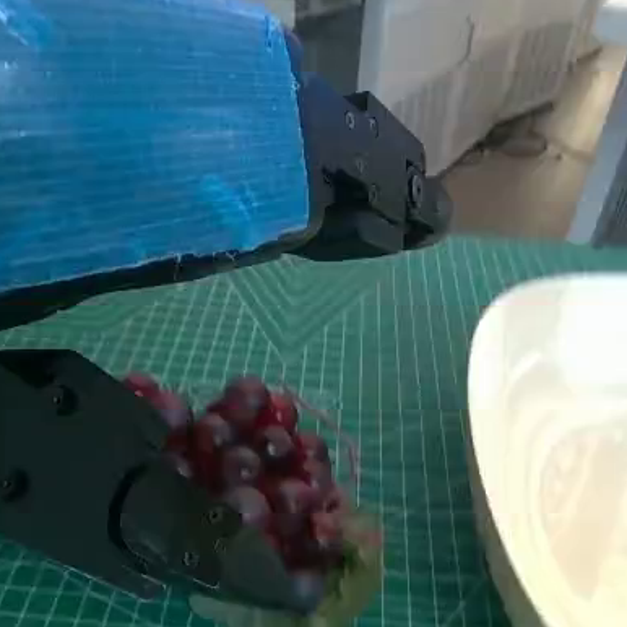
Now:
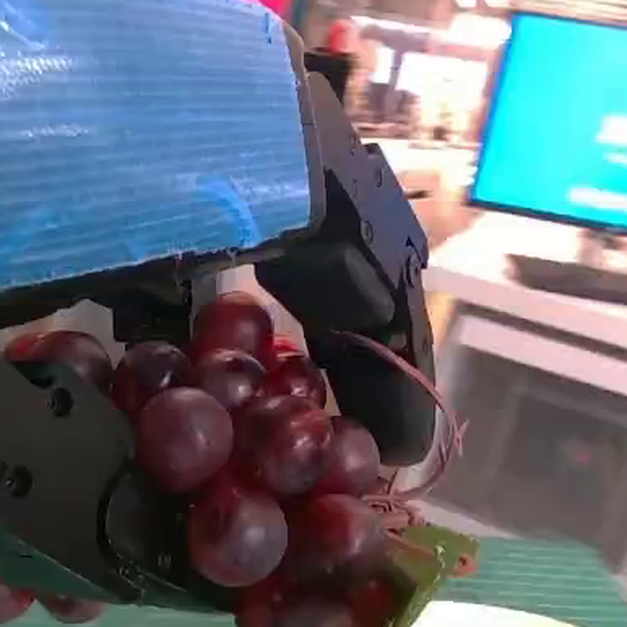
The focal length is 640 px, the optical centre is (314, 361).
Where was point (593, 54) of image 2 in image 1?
out of view
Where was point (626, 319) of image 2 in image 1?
out of view
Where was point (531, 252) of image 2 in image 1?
out of view
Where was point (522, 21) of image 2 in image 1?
out of view
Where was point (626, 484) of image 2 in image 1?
out of view
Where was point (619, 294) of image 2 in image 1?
out of view
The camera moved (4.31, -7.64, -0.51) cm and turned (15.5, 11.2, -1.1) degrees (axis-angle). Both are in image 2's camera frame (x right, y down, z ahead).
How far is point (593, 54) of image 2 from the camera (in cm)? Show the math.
In image 1: out of view, so can't triangulate
Estimated depth ≈ 110.2 cm
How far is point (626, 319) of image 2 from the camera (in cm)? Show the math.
In image 1: out of view, so can't triangulate
Estimated depth ≈ 108.8 cm
